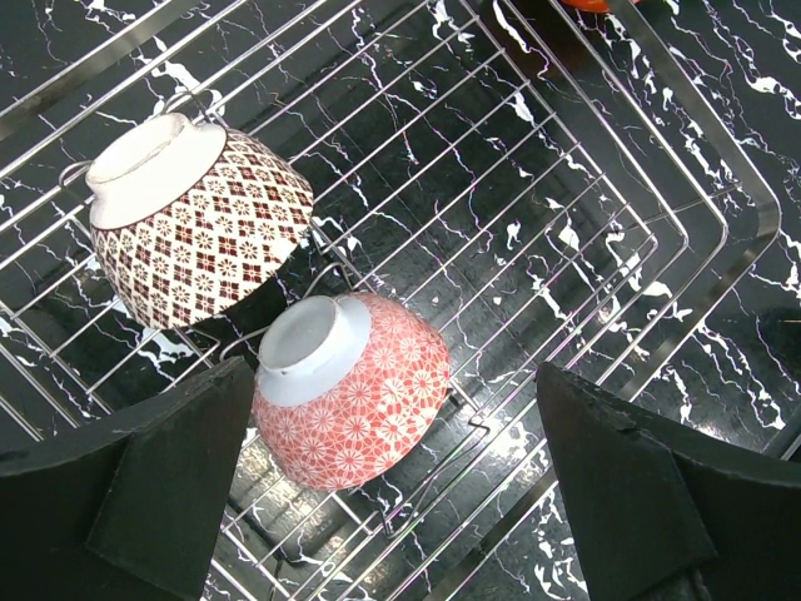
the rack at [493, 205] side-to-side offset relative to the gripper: 7 centimetres right.
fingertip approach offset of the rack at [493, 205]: 22 centimetres.
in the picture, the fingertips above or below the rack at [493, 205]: Below.
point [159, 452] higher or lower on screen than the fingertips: Lower.
